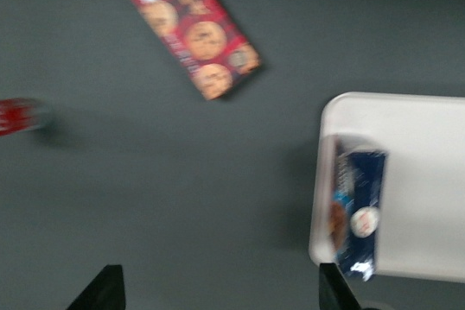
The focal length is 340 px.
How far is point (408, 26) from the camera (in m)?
0.429
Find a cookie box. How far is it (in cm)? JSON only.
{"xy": [198, 30], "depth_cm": 42.7}
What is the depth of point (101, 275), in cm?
13.6
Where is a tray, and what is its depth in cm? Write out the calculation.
Location: (449, 178)
Endpoints: (412, 276), (423, 97)
Size in the image = √((423 − 412)² + (276 − 97)²) = 179 px
Real size ≈ 26.2 cm
Depth = focal length × real size / size in the image = 340 × 26.2 / 179 = 49.8 cm
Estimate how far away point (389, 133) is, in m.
0.451
